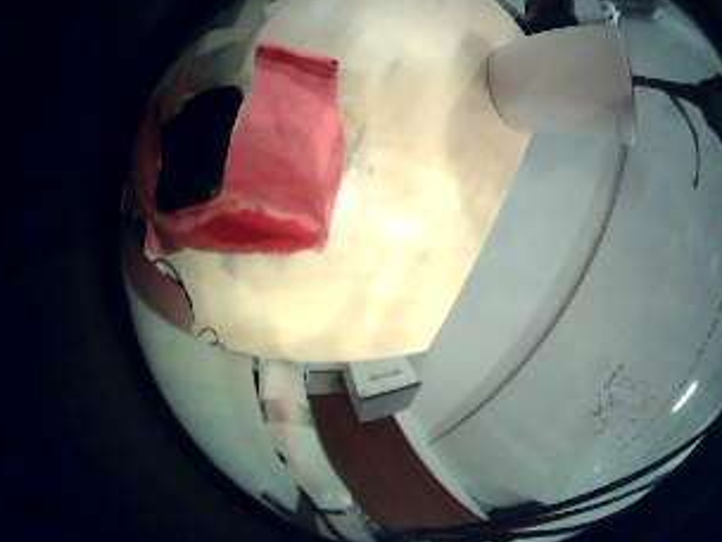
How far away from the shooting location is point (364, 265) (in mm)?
265

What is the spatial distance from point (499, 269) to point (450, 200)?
1.995 feet

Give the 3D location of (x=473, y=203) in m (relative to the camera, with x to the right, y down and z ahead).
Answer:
(0.181, -0.111, 0.239)

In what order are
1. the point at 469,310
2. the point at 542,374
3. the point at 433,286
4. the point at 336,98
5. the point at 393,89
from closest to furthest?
1. the point at 336,98
2. the point at 393,89
3. the point at 433,286
4. the point at 542,374
5. the point at 469,310

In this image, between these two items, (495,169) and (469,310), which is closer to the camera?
(495,169)

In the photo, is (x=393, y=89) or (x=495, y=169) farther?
(x=495, y=169)

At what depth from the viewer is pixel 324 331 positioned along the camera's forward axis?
320 millimetres

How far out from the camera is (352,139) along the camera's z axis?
17.2cm

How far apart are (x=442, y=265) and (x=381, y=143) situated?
22.4cm

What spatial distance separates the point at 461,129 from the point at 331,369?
6.205 ft

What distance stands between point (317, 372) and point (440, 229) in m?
1.788

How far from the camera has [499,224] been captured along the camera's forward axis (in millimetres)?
601

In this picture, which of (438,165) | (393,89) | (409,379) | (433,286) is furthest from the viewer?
(409,379)

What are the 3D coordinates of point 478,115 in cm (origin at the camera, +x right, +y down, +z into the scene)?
(15.0, -22.9, 15.6)

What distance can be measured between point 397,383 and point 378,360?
7.50 inches

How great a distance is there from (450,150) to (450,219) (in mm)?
109

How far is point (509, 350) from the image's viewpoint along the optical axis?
572 millimetres

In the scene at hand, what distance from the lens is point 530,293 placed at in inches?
19.12

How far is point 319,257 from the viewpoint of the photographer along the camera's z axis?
0.247m

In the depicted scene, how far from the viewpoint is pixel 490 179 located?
21.7cm

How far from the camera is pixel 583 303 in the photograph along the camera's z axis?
283 mm

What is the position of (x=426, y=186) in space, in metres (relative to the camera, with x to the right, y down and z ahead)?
(0.083, -0.115, 0.214)

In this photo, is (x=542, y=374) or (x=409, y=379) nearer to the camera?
(x=542, y=374)
